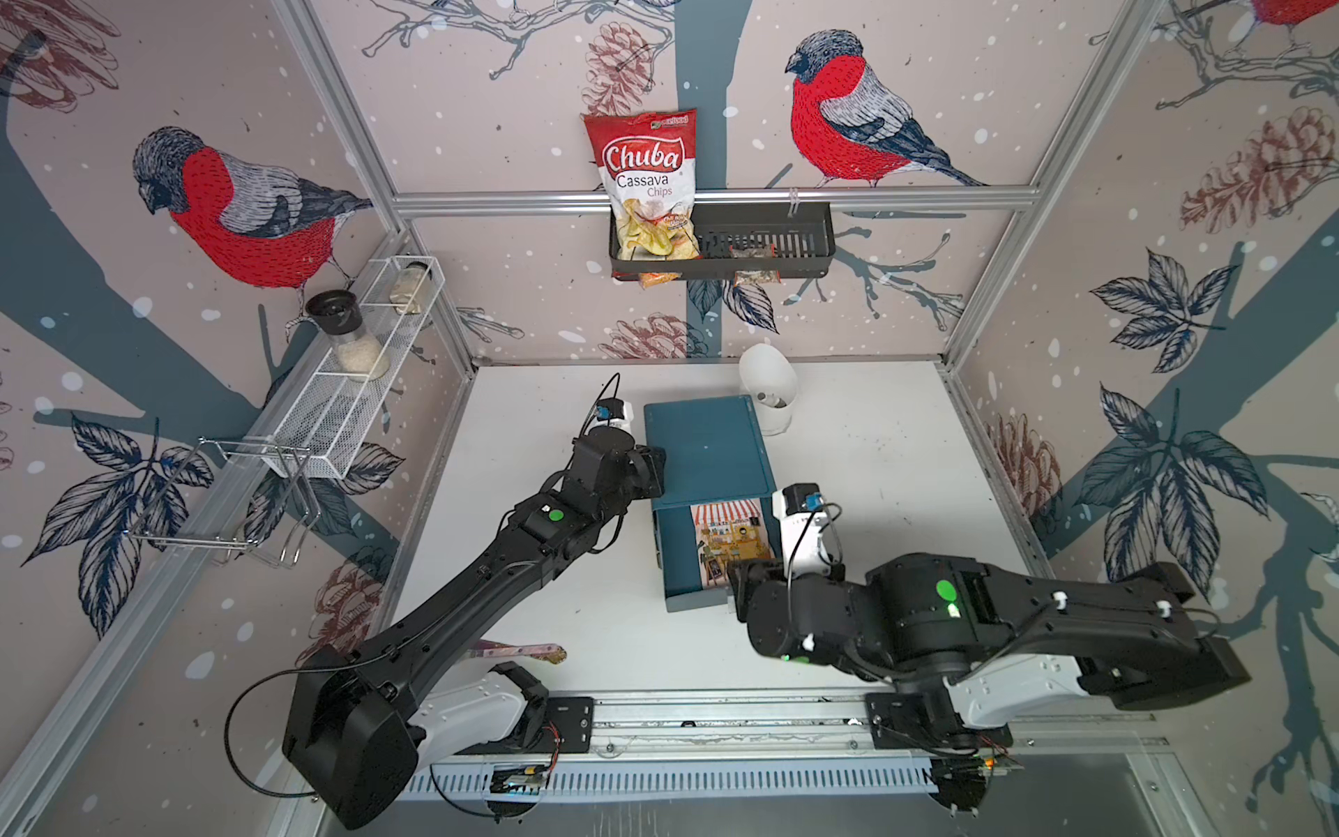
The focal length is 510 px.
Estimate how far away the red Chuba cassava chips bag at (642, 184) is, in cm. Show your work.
Real size ≈ 23.7 cm
Edges: (640, 109), (645, 258)
Apparent size = √((645 - 640)² + (258 - 109)²) = 149 px
Depth = focal length · real size / apparent size = 510 · 23.7 / 149 = 81.1 cm
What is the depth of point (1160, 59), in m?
0.72
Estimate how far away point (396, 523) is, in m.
0.98
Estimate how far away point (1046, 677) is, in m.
0.52
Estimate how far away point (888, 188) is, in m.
0.96
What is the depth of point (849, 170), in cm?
94.6
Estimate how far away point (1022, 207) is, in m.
0.95
